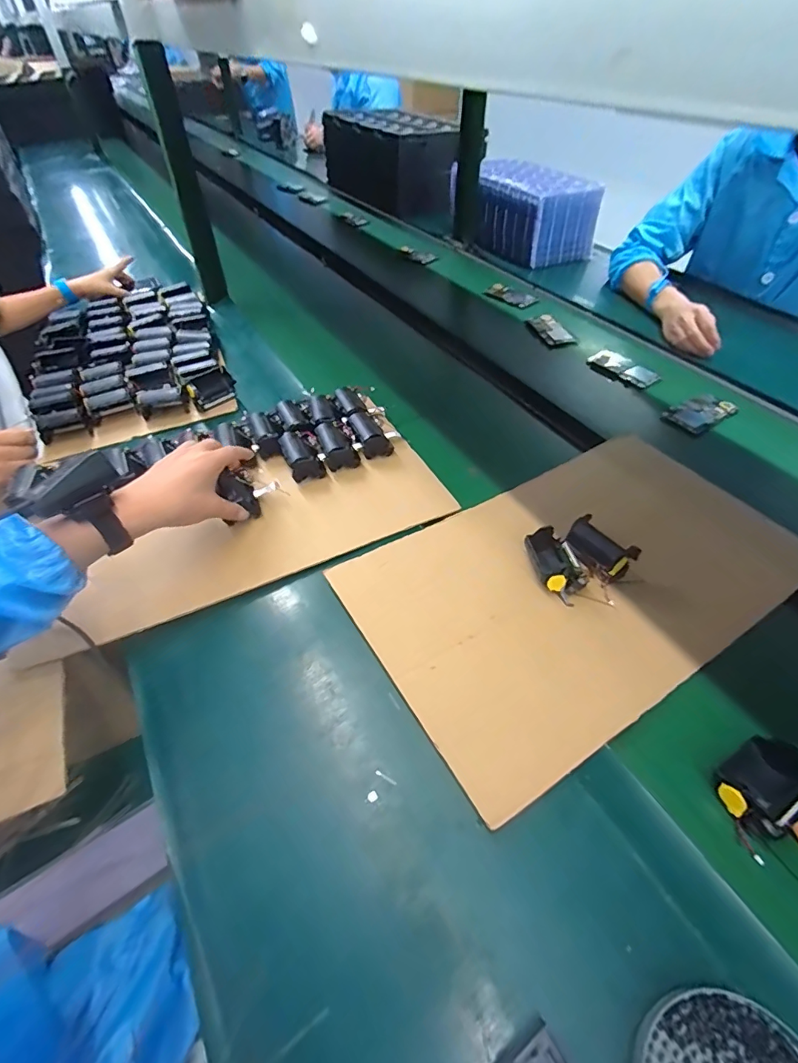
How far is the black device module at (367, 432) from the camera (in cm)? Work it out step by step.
Edge pixels: (358, 411), (382, 457)
Actual size ≈ 7.7 cm
Size in the image = sqrt((382 - 358)^2 + (457 - 411)^2) = 52 px
Focal length ≈ 460 px
Distance from the camera = focal length * actual size / size in the image = 460 * 7.7 / 52 = 68.1 cm
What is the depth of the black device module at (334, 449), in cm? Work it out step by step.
Edge pixels: (322, 422), (349, 469)
Actual size ≈ 7.7 cm
Size in the image = sqrt((349 - 322)^2 + (469 - 422)^2) = 54 px
Distance from the camera = focal length * actual size / size in the image = 460 * 7.7 / 54 = 65.6 cm
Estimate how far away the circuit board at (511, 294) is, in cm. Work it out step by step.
Edge pixels: (487, 288), (533, 304)
Actual size ≈ 11.5 cm
Size in the image = sqrt((533 - 487)^2 + (304 - 288)^2) = 49 px
Distance from the camera = focal length * actual size / size in the image = 460 * 11.5 / 49 = 108.0 cm
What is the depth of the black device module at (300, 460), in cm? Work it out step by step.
Edge pixels: (288, 431), (311, 480)
Actual size ≈ 7.6 cm
Size in the image = sqrt((311 - 288)^2 + (480 - 431)^2) = 54 px
Distance from the camera = focal length * actual size / size in the image = 460 * 7.6 / 54 = 64.7 cm
